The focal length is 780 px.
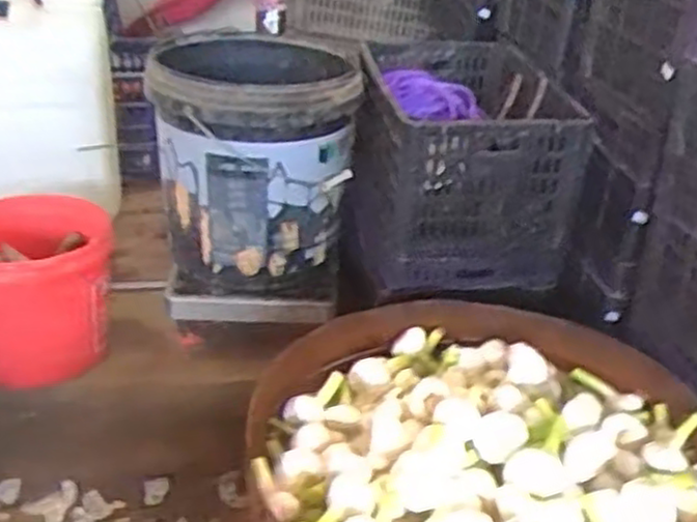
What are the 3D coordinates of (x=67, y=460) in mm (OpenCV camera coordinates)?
(-513, 365, 1434)

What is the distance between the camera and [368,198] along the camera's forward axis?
4.468 feet

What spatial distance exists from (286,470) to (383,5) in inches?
56.13

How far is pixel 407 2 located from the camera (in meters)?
2.00

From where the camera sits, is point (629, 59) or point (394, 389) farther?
point (629, 59)

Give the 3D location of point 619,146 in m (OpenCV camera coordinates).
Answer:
(0.450, -0.190, 1.276)

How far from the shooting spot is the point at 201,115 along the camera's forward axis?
1.21m

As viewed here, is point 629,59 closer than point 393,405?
No

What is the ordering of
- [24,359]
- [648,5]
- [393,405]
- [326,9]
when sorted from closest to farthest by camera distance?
[393,405] < [648,5] < [24,359] < [326,9]

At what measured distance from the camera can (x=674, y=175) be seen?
1131mm

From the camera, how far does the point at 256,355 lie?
1.38 meters

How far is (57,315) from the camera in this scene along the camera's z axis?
127.9 cm

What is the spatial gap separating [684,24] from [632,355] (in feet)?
1.60

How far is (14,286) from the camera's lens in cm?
122.8

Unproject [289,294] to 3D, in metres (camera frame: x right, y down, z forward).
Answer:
(-0.105, 0.060, 1.392)

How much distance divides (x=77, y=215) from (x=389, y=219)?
54.8cm

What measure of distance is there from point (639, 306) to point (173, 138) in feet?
2.72

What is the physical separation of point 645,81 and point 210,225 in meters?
0.77

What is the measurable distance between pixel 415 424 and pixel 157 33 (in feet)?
5.22

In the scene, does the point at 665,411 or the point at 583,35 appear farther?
the point at 583,35

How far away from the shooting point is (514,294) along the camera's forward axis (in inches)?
52.44

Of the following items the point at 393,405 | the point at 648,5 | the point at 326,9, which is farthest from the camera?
the point at 326,9

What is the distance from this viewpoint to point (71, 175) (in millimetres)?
1801
